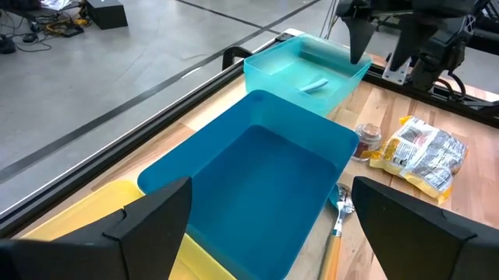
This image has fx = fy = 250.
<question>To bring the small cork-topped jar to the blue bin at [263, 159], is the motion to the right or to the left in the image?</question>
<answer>left</answer>
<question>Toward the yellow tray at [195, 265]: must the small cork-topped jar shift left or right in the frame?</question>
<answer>left</answer>
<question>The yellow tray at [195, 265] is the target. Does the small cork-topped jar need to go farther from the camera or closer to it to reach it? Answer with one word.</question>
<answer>closer</answer>
